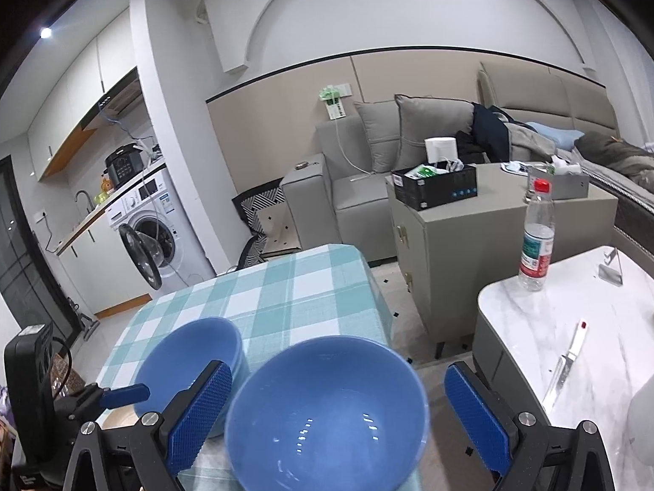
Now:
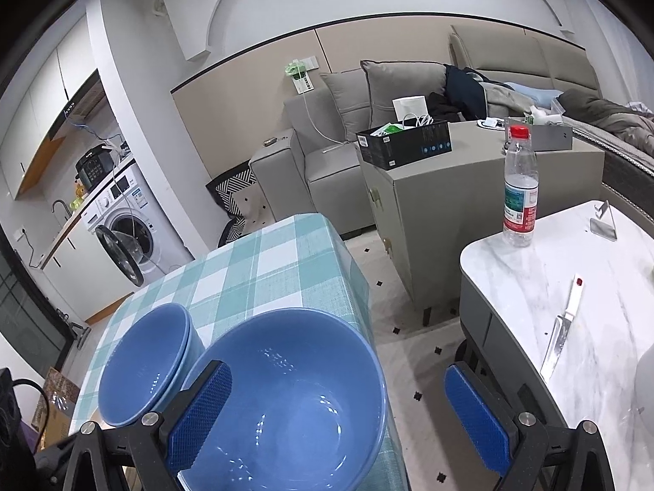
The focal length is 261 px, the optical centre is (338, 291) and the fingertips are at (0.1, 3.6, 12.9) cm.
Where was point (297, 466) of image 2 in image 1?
[334, 470]
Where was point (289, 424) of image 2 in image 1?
[330, 435]
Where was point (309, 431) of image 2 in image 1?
[348, 442]
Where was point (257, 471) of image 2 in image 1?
[298, 472]
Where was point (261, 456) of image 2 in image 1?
[302, 460]
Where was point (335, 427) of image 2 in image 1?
[373, 440]
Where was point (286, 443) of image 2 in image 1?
[325, 451]
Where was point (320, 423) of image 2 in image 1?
[360, 436]
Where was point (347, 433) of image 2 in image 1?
[386, 446]
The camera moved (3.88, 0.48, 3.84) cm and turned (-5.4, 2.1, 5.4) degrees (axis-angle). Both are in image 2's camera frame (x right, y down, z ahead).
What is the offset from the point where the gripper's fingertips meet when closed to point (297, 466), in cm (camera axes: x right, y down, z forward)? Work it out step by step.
Match in image 1: (334, 470)
Lens distortion: too large to triangulate
Depth by eye: about 17.5 cm
Right of the camera: about -3.4 cm
Down from the camera: about 14.2 cm
Offset = (right, down, depth) - fingertips = (-3.4, 14.2, 17.5) - (0.1, 3.6, 12.9) = (-3.5, 10.6, 4.6) cm
Would closing now pinch that exact spot? no
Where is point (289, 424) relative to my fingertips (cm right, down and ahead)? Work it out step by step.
Match in image 1: (330, 435)
Lens distortion: too large to triangulate
Depth by eye: about 20.6 cm
Right of the camera: about -4.3 cm
Down from the camera: about 11.7 cm
Offset = (right, down, depth) - fingertips = (-4.3, 11.7, 20.6) - (0.1, 3.6, 12.9) = (-4.4, 8.1, 7.7) cm
Would closing now pinch that exact spot? no
